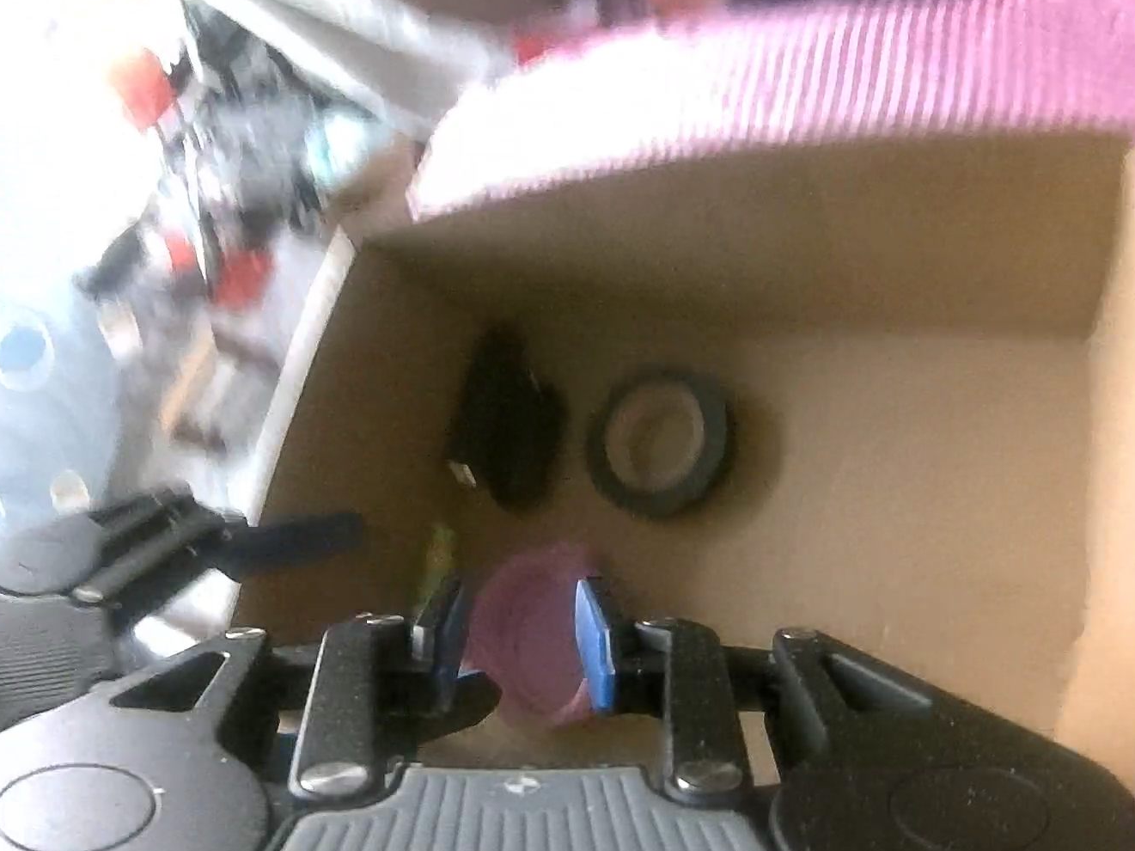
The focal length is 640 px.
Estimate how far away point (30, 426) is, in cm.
154.0
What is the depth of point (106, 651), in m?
0.136
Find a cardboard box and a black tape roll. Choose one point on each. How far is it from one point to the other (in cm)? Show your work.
Cardboard box: pixel (945, 335), depth ~ 20.5 cm
Black tape roll: pixel (658, 448), depth ~ 25.7 cm
Difference in the image plane ~ 11.5 cm
Depth difference = 25.7 - 20.5 = 5.2 cm
Distance = sqrt(difference in the image plane**2 + depth difference**2) = sqrt(11.5**2 + 5.2**2) = 12.6 cm
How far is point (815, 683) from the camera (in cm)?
7.0
